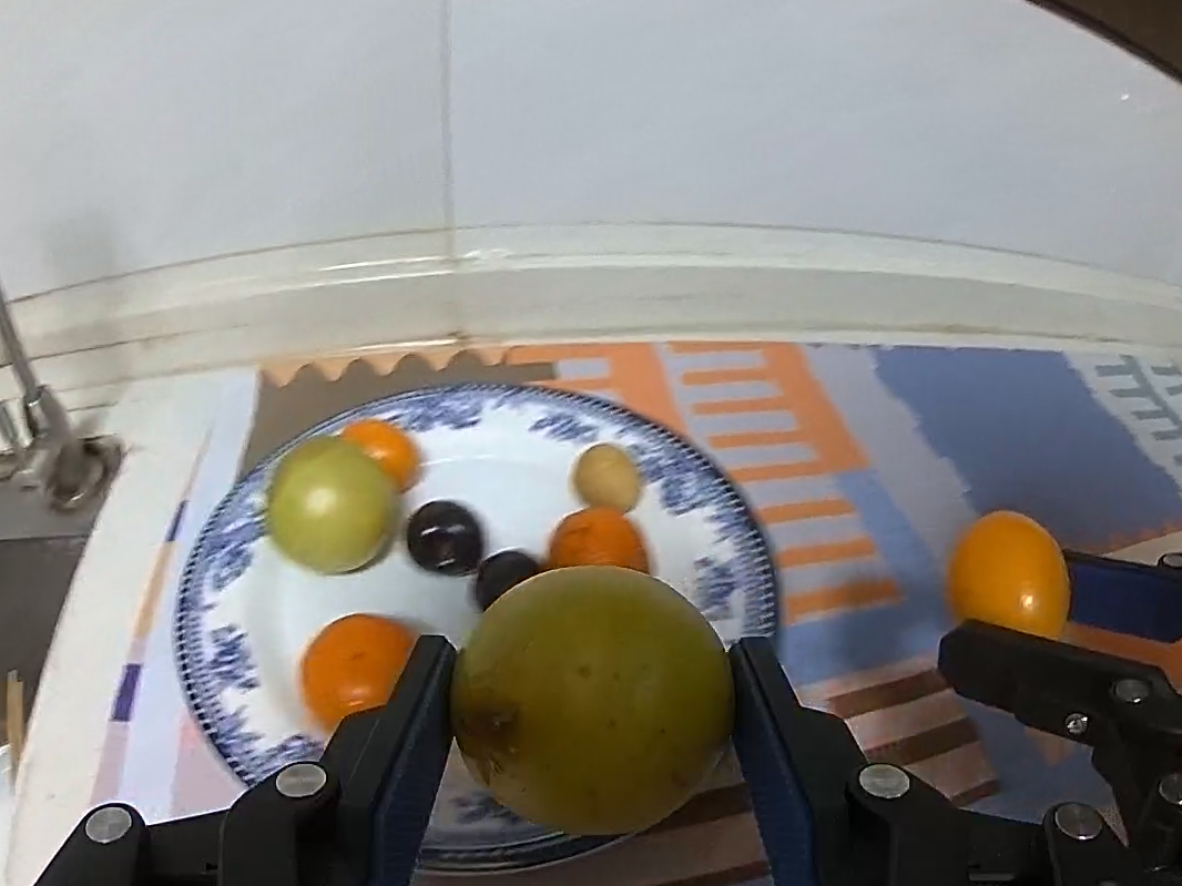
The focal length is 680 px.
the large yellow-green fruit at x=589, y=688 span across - 4.6 centimeters
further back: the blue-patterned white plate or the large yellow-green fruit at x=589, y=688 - The blue-patterned white plate
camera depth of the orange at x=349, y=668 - 17.9 centimeters
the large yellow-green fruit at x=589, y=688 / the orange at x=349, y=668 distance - 10.8 centimeters
